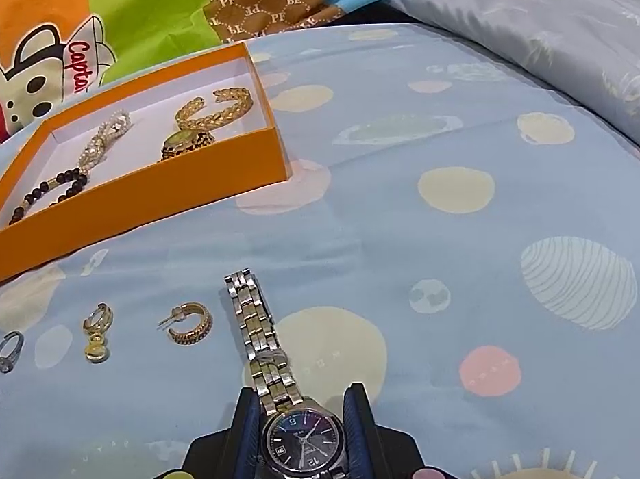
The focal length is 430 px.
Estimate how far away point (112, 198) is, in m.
0.20
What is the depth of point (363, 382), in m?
0.13
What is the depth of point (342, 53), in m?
0.34
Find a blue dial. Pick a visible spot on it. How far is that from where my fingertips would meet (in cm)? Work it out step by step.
Where the fingertips would meet: pixel (306, 414), depth ~ 12.9 cm
Blue dial: pixel (305, 437), depth ~ 11.2 cm
Ahead = object depth - fingertip depth = 11.2 - 12.9 = -1.7 cm
Right of the fingertips ~ 0.0 cm
Down from the fingertips ~ 0.2 cm
Total distance = sqrt(ahead**2 + right**2 + down**2) = sqrt((-1.7)**2 + 0.0**2 + 0.2**2) = 1.7 cm
